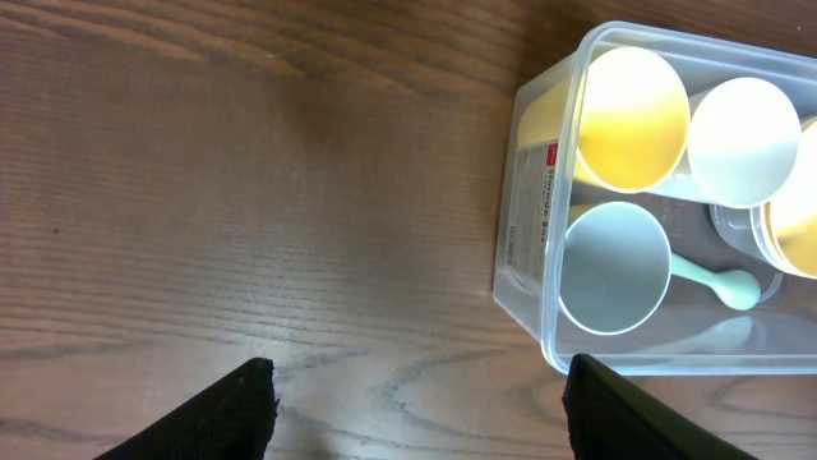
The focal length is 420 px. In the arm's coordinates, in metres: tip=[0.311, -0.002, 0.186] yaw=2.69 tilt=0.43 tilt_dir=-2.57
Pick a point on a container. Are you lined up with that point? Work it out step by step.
Container: pixel (753, 331)
Going straight down, the gripper lands at: (347, 259)
Error right in the picture ~ 0.343 m
Error up in the picture ~ -0.066 m
Picture right, in the arm's axes = (cos(yaw), sin(yaw)) = (cos(2.69), sin(2.69)) = (-0.900, 0.436)
Picture up, in the arm's axes = (-sin(yaw), cos(yaw)) = (-0.436, -0.900)
Move = error right * picture right + error up * picture up = 0.343 * (-0.900, 0.436) + (-0.066) * (-0.436, -0.900) = (-0.280, 0.209) m
Goal = tip + move = (0.311, -0.002) + (-0.280, 0.209) = (0.031, 0.207) m
Length of the move = sqrt((-0.280)**2 + 0.209**2) = 0.349 m
Lined up (within 0.02 m)? 0.349 >= 0.02, so no
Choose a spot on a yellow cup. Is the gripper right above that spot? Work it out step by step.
Yellow cup: pixel (633, 128)
Going straight down, the gripper lands at: (347, 259)
Error right in the picture ~ 0.167 m
Error up in the picture ~ 0.088 m
Picture right, in the arm's axes = (cos(yaw), sin(yaw)) = (cos(2.69), sin(2.69)) = (-0.900, 0.436)
Picture up, in the arm's axes = (-sin(yaw), cos(yaw)) = (-0.436, -0.900)
Move = error right * picture right + error up * picture up = 0.167 * (-0.900, 0.436) + 0.088 * (-0.436, -0.900) = (-0.189, -0.006) m
Goal = tip + move = (0.311, -0.002) + (-0.189, -0.006) = (0.122, -0.008) m
Length of the move = sqrt((-0.189)**2 + (-0.006)**2) = 0.189 m
Lined up (within 0.02 m)? 0.189 >= 0.02, so no
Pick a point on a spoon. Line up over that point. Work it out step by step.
Spoon: pixel (735, 286)
Going straight down, the gripper lands at: (347, 259)
Error right in the picture ~ 0.329 m
Error up in the picture ~ -0.028 m
Picture right, in the arm's axes = (cos(yaw), sin(yaw)) = (cos(2.69), sin(2.69)) = (-0.900, 0.436)
Picture up, in the arm's axes = (-sin(yaw), cos(yaw)) = (-0.436, -0.900)
Move = error right * picture right + error up * picture up = 0.329 * (-0.900, 0.436) + (-0.028) * (-0.436, -0.900) = (-0.284, 0.169) m
Goal = tip + move = (0.311, -0.002) + (-0.284, 0.169) = (0.027, 0.167) m
Length of the move = sqrt((-0.284)**2 + 0.169**2) = 0.330 m
Lined up to begin with (within 0.02 m)? 0.330 >= 0.02, so no
